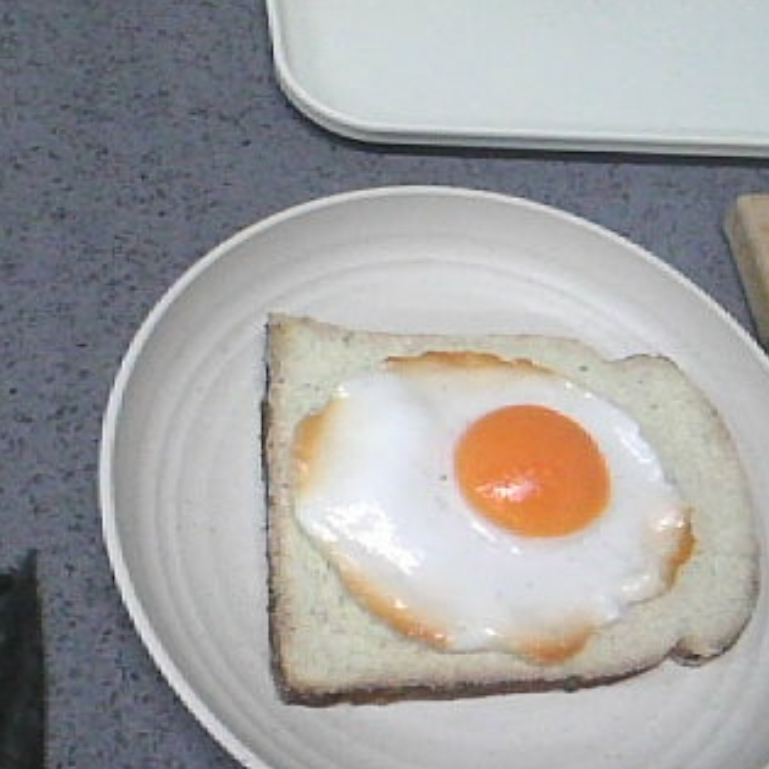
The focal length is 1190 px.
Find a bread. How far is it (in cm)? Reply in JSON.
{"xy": [333, 653], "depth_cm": 28.5}
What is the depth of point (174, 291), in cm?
31.9
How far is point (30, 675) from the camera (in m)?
0.098
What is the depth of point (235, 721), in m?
0.271
